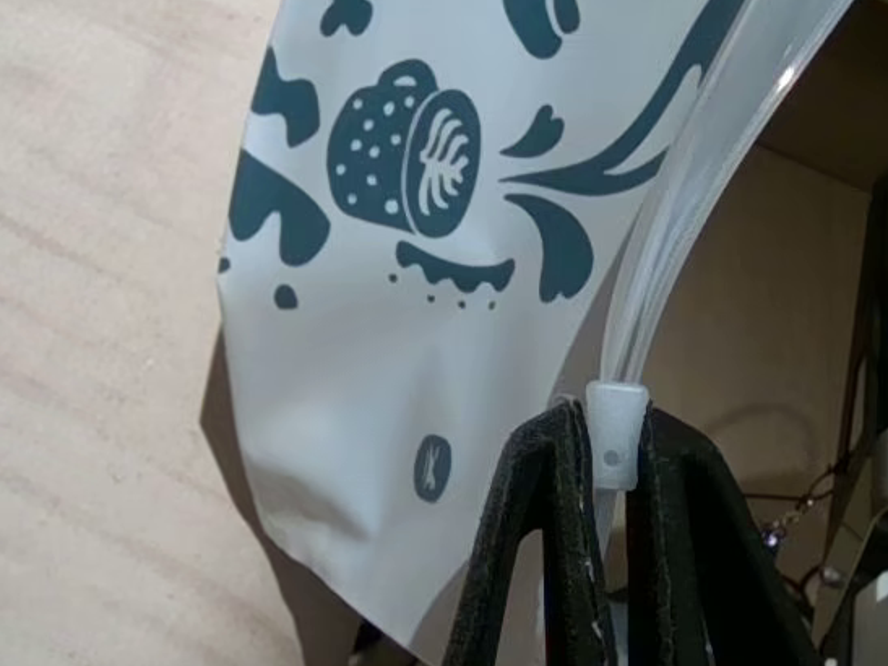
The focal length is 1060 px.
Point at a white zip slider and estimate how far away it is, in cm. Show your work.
Location: (617, 432)
Edge pixels: (609, 490), (618, 383)
Apparent size = √((618 - 609)² + (490 - 383)²) = 107 px
Physical size ≈ 1.2 cm
Depth = focal length × physical size / apparent size = 1060 × 1.2 / 107 = 11.9 cm
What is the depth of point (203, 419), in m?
0.206
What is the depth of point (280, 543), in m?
0.195
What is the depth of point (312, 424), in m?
0.183
